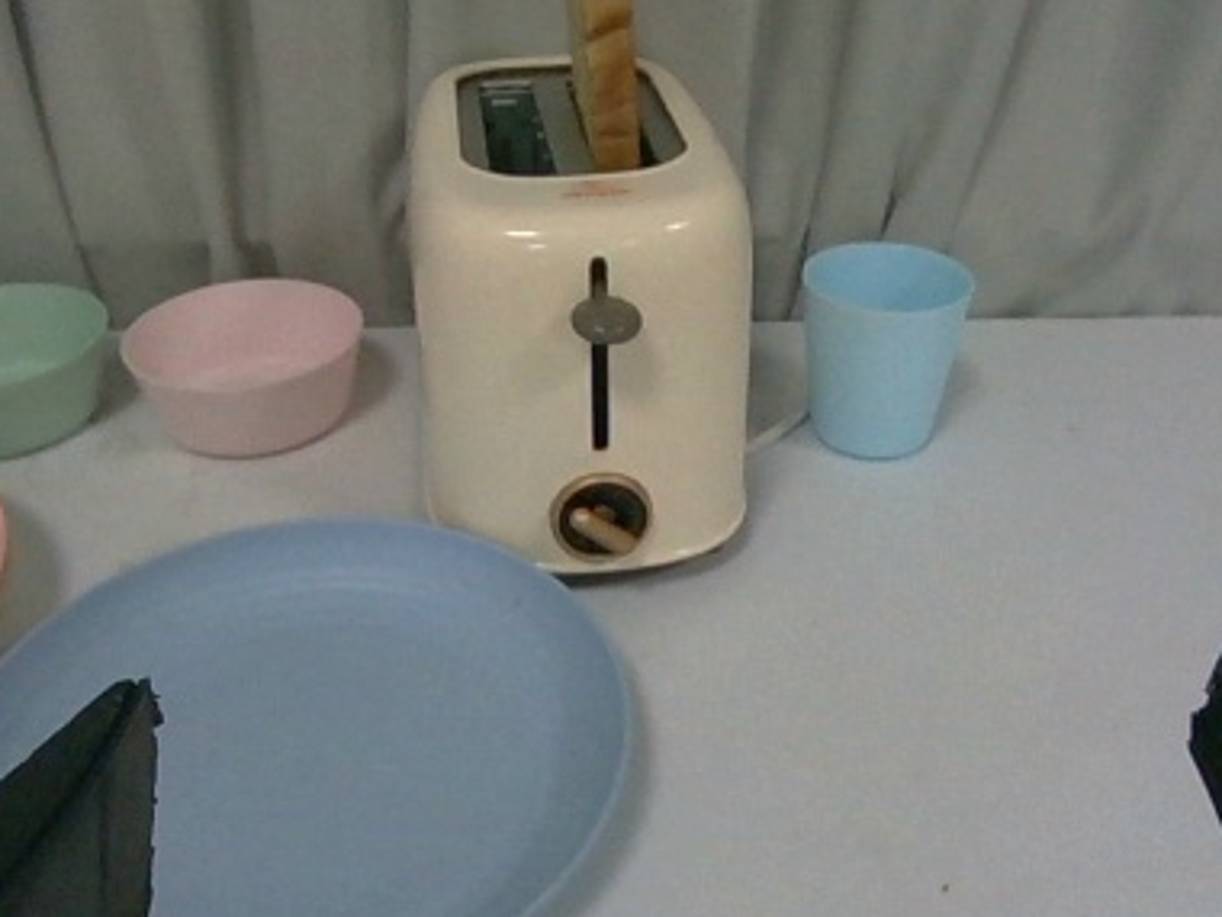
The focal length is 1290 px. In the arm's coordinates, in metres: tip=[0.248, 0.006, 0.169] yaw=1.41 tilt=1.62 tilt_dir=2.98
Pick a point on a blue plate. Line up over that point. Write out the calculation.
Blue plate: at (297, 757)
Going straight down, the gripper lands: below the picture
Offset right in the picture ~ -0.094 m
Offset up in the picture ~ 0.255 m
Picture right, in the arm's axes = (cos(yaw), sin(yaw)) = (cos(1.41), sin(1.41)) = (0.160, 0.987)
Picture up, in the arm's axes = (-sin(yaw), cos(yaw)) = (-0.987, 0.160)
Move = offset right * picture right + offset up * picture up = -0.094 * (0.160, 0.987) + 0.255 * (-0.987, 0.160) = (-0.267, -0.052) m
New position = tip + move = (0.248, 0.006) + (-0.267, -0.052) = (-0.019, -0.046) m
Distance to move = sqrt((-0.267)**2 + (-0.052)**2) = 0.272 m
Lined up before moving (within 0.02 m)? 0.272 >= 0.02, so no
